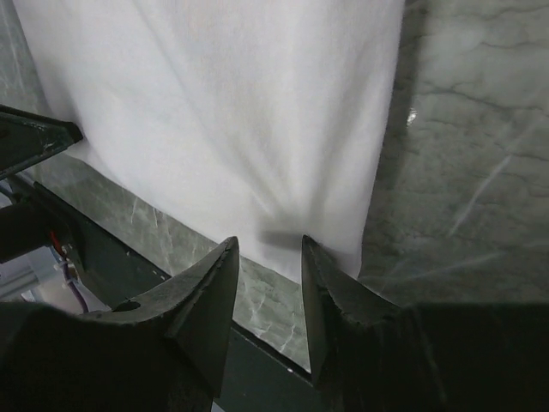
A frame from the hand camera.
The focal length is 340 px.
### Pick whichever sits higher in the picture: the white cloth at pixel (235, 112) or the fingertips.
the white cloth at pixel (235, 112)

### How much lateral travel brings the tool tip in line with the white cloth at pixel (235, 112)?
left: 12 mm

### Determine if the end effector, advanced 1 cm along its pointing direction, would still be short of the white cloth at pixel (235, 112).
yes

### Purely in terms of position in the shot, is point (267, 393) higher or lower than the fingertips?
lower

